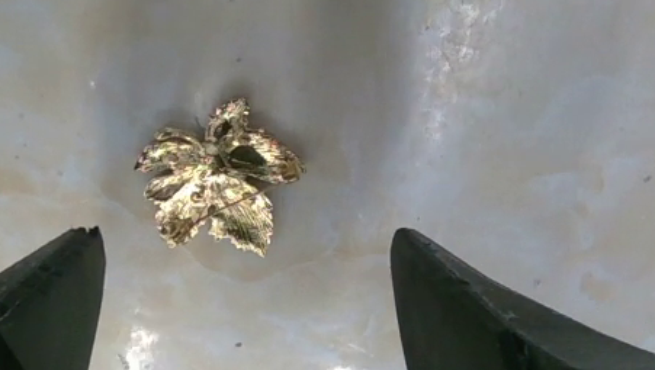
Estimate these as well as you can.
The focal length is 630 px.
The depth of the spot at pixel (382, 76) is 15.7 cm.
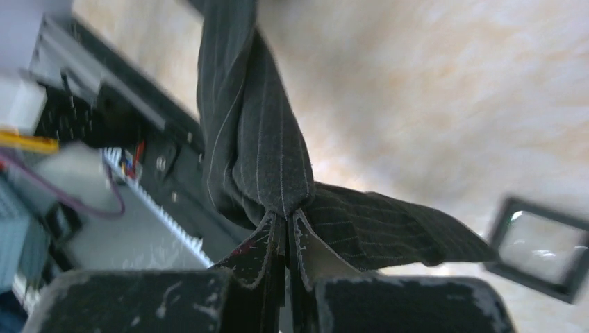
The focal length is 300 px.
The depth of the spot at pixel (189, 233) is 44.3 cm.
